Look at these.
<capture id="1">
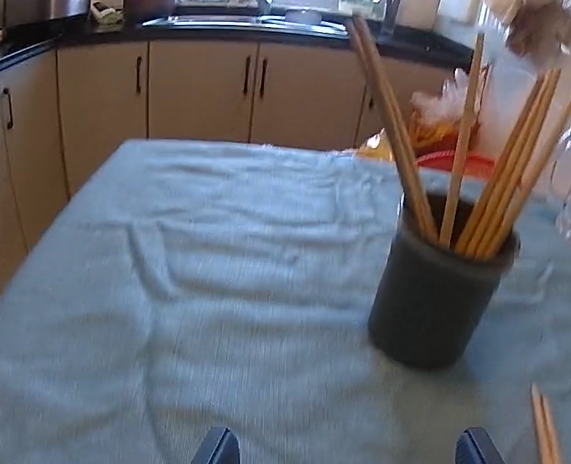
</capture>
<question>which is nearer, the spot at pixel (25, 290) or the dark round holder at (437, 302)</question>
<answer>the dark round holder at (437, 302)</answer>
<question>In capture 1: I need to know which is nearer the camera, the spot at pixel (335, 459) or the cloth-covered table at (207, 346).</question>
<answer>the spot at pixel (335, 459)</answer>
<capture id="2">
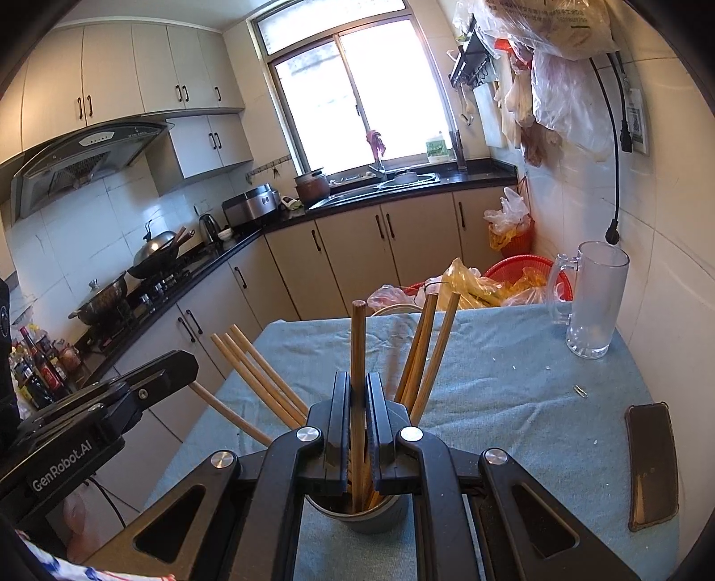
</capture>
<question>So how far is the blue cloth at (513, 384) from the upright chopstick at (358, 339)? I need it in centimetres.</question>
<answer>about 30cm</answer>
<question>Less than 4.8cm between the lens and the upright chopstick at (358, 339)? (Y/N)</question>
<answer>N</answer>
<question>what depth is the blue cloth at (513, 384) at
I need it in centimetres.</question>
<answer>about 31cm</answer>
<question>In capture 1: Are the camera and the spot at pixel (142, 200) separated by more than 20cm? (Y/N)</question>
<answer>Y</answer>
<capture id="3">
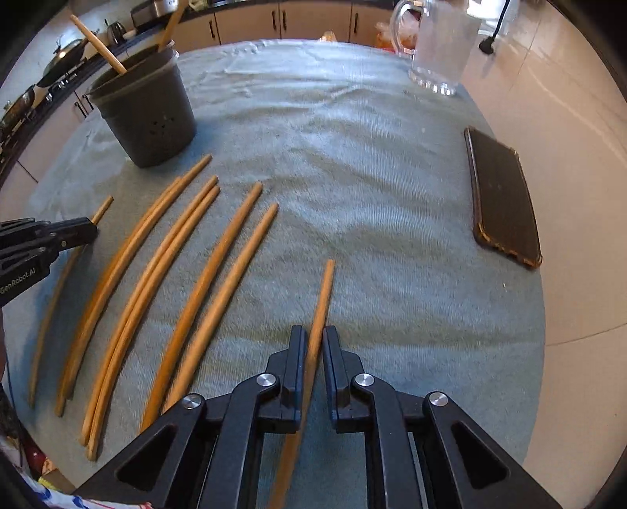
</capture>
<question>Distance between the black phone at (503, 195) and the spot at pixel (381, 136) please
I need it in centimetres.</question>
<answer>about 13cm</answer>
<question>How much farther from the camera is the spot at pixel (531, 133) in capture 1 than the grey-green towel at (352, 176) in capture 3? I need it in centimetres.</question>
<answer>11cm</answer>
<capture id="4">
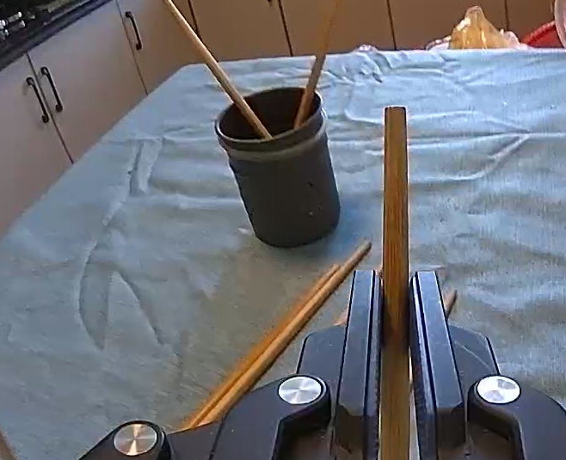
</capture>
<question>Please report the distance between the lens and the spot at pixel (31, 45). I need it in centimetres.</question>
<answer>about 118cm</answer>
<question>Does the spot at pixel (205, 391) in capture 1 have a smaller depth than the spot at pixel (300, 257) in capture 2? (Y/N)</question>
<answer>Y</answer>
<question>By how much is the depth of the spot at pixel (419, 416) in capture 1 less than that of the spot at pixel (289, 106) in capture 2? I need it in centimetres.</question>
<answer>136cm</answer>
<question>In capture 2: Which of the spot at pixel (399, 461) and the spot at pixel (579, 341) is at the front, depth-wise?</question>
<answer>the spot at pixel (399, 461)</answer>
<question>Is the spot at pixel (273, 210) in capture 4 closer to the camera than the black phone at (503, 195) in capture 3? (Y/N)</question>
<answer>N</answer>
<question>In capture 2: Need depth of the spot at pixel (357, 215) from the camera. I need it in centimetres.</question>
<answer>about 136cm</answer>
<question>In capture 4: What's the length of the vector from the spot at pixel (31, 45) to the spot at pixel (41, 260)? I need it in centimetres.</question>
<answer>about 94cm</answer>
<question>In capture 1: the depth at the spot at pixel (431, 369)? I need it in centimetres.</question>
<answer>about 29cm</answer>
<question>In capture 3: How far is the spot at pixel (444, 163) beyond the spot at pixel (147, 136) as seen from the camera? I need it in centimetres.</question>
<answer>about 4cm</answer>
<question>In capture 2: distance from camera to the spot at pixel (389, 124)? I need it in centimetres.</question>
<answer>about 155cm</answer>
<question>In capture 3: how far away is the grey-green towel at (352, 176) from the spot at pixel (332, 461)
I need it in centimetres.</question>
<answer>about 19cm</answer>
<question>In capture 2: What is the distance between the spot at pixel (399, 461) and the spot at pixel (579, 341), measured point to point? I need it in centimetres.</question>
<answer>about 39cm</answer>
